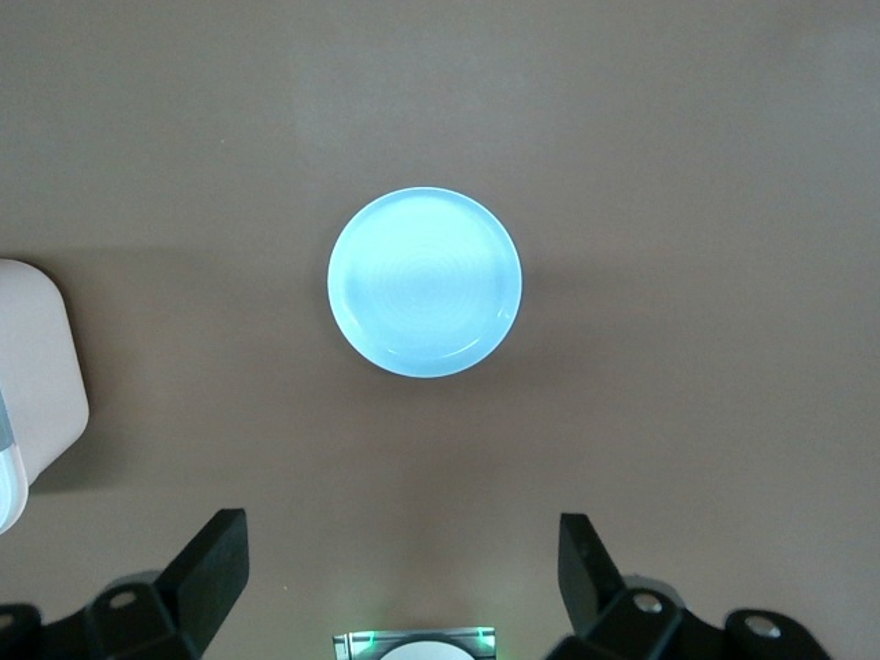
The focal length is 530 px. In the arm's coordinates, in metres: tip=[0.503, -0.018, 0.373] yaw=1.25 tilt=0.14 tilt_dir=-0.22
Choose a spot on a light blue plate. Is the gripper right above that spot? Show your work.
Light blue plate: at (422, 275)
Spot straight below the gripper: (422, 298)
Gap right in the image ≈ 0.000 m
Gap up in the image ≈ 0.021 m
Image right, in the arm's axes = (cos(yaw), sin(yaw)) = (cos(1.25), sin(1.25)) = (0.315, 0.949)
Image up, in the arm's axes = (-sin(yaw), cos(yaw)) = (-0.949, 0.315)
Move = gap right × image right + gap up × image up = 0.000 × (0.315, 0.949) + 0.021 × (-0.949, 0.315) = (-0.020, 0.007) m
Target = tip + move = (0.503, -0.018) + (-0.020, 0.007) = (0.483, -0.011) m
Distance to move = √((-0.020)² + 0.007²) = 0.021 m
Lined up (within 0.02 m)? 0.021 ≥ 0.02, so no
